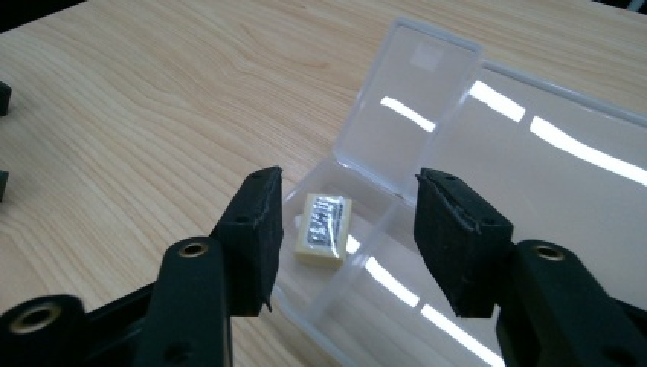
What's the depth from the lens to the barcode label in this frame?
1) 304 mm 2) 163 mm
2) 163 mm
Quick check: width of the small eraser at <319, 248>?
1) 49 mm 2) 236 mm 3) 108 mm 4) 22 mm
4) 22 mm
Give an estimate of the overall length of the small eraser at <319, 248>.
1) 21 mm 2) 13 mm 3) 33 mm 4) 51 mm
3) 33 mm
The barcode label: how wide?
15 mm
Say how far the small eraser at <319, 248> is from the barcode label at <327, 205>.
22 mm
